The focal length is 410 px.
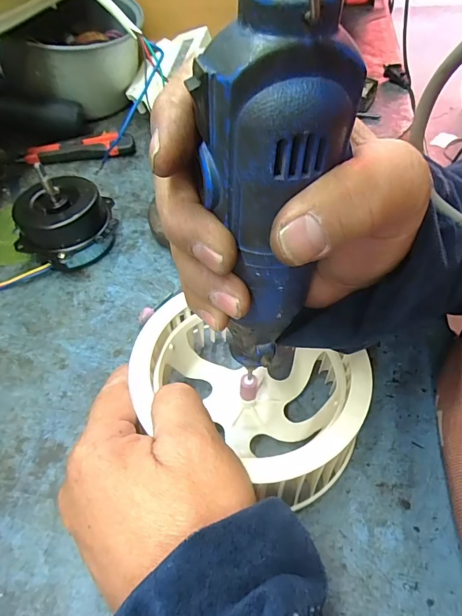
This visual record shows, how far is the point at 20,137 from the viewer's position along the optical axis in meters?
0.541

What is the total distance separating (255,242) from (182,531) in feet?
0.380

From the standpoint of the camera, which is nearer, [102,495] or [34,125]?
[102,495]

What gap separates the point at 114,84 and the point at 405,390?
555mm

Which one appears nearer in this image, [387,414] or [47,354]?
[387,414]

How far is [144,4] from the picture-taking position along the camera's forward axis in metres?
0.658

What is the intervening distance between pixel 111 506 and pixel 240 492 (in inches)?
2.14

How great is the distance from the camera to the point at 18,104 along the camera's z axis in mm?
522

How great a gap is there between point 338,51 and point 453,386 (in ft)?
0.631

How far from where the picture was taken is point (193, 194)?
146mm

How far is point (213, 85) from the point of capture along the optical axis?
11.5 centimetres

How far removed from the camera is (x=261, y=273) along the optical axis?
6.18 inches

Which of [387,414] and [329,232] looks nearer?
[329,232]

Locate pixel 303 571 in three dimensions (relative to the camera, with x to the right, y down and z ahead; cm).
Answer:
(2.9, 10.6, 16.3)

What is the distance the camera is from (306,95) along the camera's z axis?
4.46 inches

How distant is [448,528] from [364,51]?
78.9 cm

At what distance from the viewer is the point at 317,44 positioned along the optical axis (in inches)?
4.24

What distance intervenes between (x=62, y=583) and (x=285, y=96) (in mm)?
270

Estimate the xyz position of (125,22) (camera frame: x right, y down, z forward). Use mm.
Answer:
(-101, -274, 389)

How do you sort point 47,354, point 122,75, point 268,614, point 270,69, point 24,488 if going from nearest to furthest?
point 270,69 < point 268,614 < point 24,488 < point 47,354 < point 122,75

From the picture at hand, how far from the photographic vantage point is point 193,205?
0.144m

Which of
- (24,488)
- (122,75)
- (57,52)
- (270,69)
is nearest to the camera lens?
(270,69)

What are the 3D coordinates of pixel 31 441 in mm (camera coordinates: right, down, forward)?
(-141, 95, 287)
